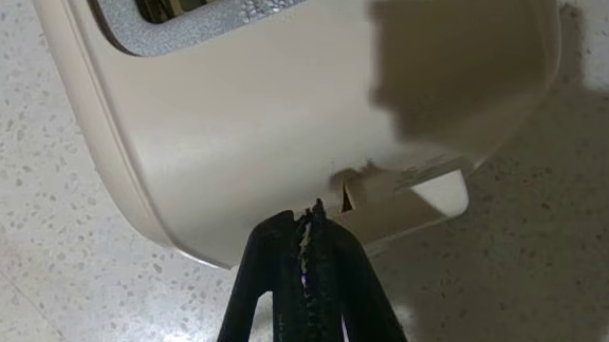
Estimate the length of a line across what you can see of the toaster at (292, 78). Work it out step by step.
Actual size ≈ 12.7 cm
Edges: (61, 78), (552, 78)
Apparent size = 552 − 61 = 491 px
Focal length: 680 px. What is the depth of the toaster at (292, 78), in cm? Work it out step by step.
Depth = focal length × actual size / apparent size = 680 × 12.7 / 491 = 17.6 cm
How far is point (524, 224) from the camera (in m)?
0.328
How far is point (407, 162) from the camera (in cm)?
18.3
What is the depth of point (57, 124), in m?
0.354
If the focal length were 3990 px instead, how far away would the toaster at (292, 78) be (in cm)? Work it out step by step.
Depth = focal length × actual size / apparent size = 3990 × 12.7 / 491 = 103.2 cm
